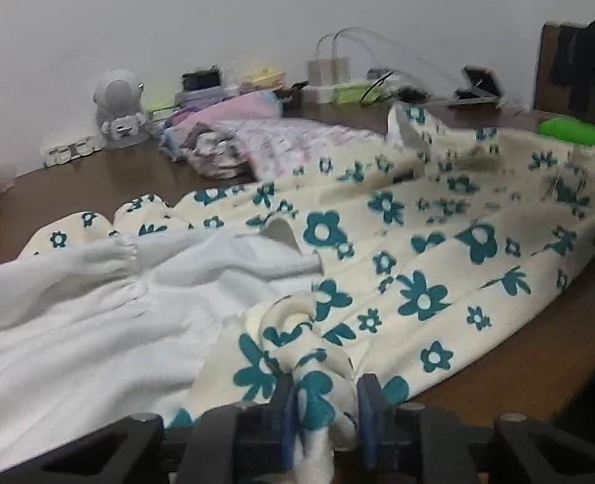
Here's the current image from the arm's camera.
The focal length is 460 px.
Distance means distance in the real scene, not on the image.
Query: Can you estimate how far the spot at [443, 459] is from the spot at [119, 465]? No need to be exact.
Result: 59 mm
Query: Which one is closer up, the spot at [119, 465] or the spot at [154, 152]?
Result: The spot at [119, 465]
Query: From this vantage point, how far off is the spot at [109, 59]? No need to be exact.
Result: 701 mm
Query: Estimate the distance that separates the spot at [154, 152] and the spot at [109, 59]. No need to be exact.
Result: 240 mm
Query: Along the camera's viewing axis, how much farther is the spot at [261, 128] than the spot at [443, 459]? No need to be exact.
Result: 394 mm
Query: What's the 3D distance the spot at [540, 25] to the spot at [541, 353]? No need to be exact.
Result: 1414 mm
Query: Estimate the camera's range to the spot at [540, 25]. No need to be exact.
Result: 1188 mm
